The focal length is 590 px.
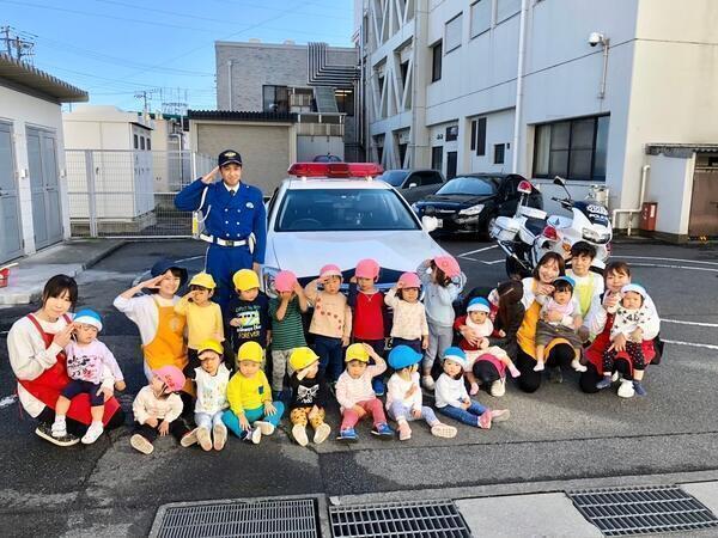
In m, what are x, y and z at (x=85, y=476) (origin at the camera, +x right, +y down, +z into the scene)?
(-1.57, 1.19, 3.37)

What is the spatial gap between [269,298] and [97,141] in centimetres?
1232

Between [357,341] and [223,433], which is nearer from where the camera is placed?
[223,433]

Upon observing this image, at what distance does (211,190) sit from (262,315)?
1271 millimetres

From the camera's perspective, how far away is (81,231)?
548 inches

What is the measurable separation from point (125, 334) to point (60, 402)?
97.8 inches

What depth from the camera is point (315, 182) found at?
22.2ft

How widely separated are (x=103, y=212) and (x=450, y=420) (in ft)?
39.9

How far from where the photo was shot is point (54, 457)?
11.8ft

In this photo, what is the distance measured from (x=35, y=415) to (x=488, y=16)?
19942 mm

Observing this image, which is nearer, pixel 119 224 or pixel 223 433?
pixel 223 433

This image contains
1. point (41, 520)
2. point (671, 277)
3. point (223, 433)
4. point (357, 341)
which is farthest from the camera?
point (671, 277)

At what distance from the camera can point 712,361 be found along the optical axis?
17.7ft

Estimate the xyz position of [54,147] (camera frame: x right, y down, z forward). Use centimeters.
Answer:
(-614, -245, 1182)

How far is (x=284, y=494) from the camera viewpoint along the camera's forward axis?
126 inches

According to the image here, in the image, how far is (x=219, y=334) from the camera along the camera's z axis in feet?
13.6

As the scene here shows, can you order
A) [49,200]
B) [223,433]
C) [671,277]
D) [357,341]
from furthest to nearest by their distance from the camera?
[49,200] → [671,277] → [357,341] → [223,433]

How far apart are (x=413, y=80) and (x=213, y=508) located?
26.3 metres

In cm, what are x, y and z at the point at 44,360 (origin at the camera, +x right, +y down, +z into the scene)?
(-191, 56, 357)

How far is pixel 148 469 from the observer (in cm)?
346

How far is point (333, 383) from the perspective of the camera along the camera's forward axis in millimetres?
4754

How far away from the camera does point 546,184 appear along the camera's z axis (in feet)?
55.7
